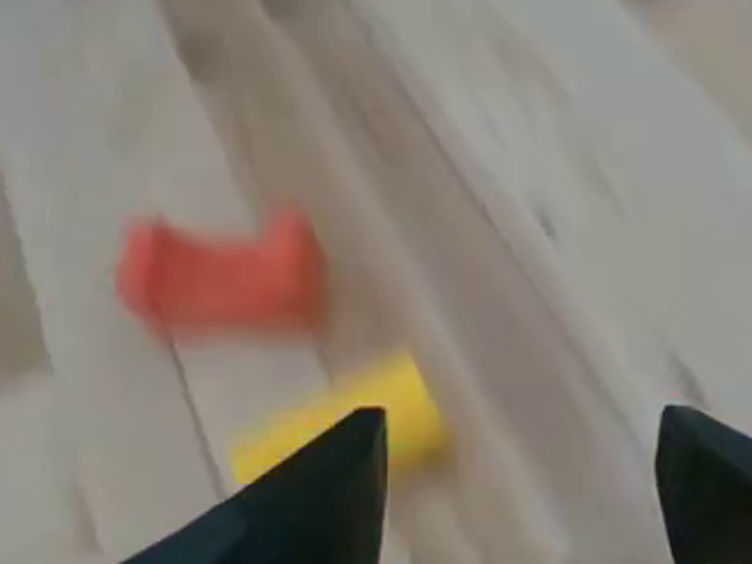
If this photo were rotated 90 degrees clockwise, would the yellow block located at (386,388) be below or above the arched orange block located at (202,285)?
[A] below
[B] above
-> A
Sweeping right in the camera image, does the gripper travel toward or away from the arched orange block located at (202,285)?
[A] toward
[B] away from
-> B
